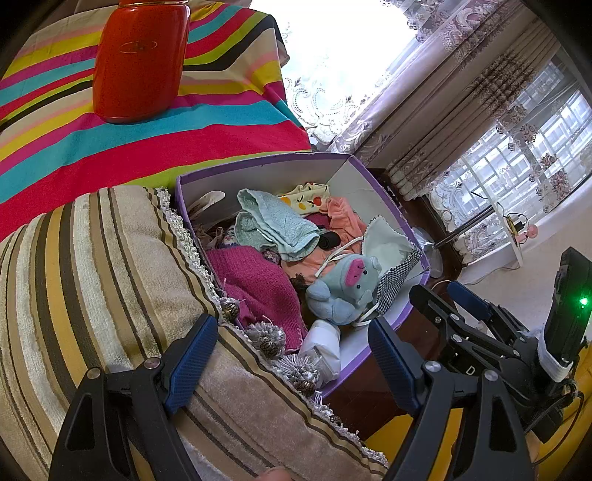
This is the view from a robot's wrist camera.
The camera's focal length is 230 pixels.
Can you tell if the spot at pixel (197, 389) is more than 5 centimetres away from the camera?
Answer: yep
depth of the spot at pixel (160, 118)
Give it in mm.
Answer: It's roughly 233 millimetres from the lens.
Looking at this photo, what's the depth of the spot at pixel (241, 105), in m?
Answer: 0.320 metres.
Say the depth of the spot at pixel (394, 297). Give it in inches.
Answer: The depth is 12.0 inches.
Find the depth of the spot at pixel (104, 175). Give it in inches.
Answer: It's roughly 6.5 inches from the lens.
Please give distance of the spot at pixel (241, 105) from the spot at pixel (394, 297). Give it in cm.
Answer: About 38.3 centimetres, straight-line.
